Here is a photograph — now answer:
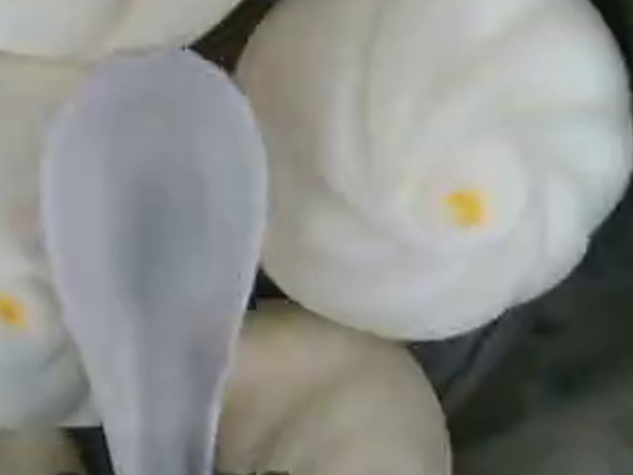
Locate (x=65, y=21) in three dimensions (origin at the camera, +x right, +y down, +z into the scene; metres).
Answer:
(-0.040, -0.035, 0.135)

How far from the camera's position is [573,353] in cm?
20.1

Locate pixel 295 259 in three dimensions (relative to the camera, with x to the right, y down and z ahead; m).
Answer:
(-0.004, 0.004, 0.166)

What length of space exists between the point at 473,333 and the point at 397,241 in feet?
0.252

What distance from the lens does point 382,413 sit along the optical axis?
190 millimetres

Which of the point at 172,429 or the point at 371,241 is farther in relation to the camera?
the point at 371,241

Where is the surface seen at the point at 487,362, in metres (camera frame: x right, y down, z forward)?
(0.043, 0.032, 0.226)

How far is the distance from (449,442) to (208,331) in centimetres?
8.9

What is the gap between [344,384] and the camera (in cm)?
18.7

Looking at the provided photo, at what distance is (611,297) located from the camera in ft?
0.623

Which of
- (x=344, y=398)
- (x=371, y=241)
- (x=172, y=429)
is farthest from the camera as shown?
(x=344, y=398)

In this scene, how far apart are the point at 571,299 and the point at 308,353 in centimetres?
6.2

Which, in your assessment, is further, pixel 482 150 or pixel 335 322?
pixel 335 322

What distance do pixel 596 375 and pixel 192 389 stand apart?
9.8 cm

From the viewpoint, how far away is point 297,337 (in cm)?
18.7

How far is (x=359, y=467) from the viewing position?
0.185 m

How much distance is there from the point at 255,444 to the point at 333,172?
0.061 metres

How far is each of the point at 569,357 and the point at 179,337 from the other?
0.103 m

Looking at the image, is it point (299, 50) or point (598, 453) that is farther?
point (598, 453)

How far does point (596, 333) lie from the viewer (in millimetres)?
195

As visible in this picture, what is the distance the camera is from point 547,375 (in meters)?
0.209

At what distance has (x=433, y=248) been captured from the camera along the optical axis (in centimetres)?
15.7

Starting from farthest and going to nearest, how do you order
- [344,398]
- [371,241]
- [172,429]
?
[344,398]
[371,241]
[172,429]
